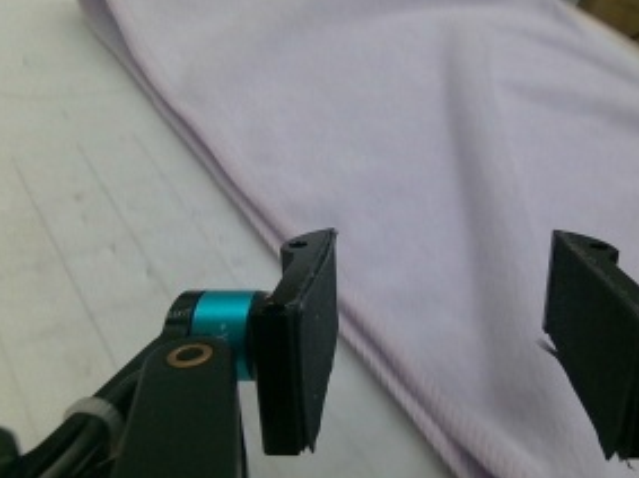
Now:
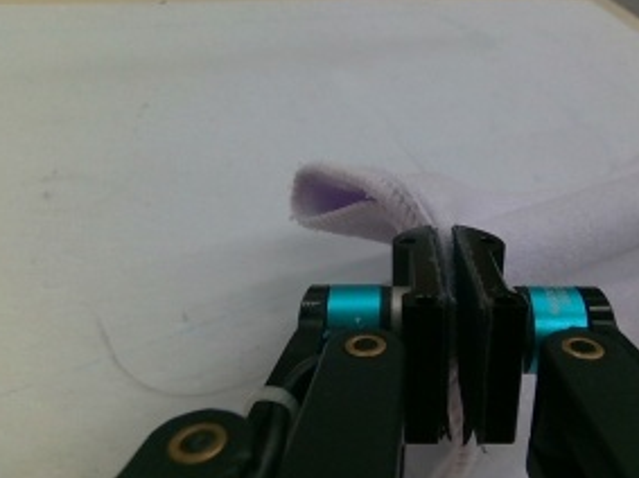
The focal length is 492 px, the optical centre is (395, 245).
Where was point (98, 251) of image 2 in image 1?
out of view
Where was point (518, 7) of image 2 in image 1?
out of view
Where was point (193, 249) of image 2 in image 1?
[38, 30]
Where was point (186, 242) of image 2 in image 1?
[33, 26]
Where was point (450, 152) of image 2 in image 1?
[281, 4]
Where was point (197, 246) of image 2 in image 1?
[43, 30]
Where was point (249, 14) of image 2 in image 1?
out of view
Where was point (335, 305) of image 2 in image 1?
on the gripper
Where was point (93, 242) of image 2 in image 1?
out of view
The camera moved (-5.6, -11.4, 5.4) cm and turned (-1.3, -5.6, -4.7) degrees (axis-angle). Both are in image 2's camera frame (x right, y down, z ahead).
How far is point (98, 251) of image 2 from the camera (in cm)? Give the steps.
In image 1: out of view, so can't triangulate
Estimated depth ≈ 16.3 cm
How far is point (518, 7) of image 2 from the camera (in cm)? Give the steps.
In image 1: out of view, so can't triangulate
Estimated depth ≈ 41.0 cm
